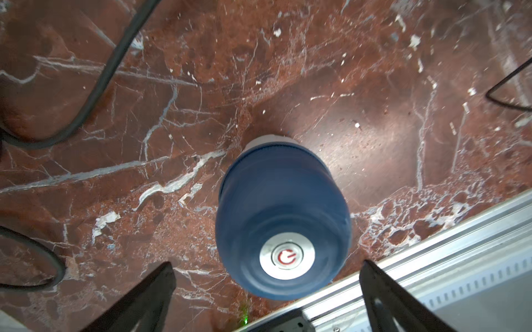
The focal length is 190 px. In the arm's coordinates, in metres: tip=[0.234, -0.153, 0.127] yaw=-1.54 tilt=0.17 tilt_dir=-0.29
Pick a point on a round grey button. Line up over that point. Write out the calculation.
Round grey button: pixel (286, 256)
Going straight down, the gripper lands at: (264, 263)
Gap right in the picture: about 0.011 m
Gap up in the picture: about 0.004 m
Picture right, in the arm's axes = (cos(yaw), sin(yaw)) = (cos(-1.54), sin(-1.54)) = (0.031, -1.000)
Picture up, in the arm's axes = (-sin(yaw), cos(yaw)) = (1.000, 0.031)
Move = gap right * picture right + gap up * picture up = 0.011 * (0.031, -1.000) + 0.004 * (1.000, 0.031) = (0.004, -0.011) m
New position = tip + move = (0.234, -0.153) + (0.004, -0.011) = (0.238, -0.164) m
Distance to move = sqrt(0.004^2 + (-0.011)^2) = 0.012 m
Already lined up (within 0.02 m)? 0.012 < 0.02, so yes
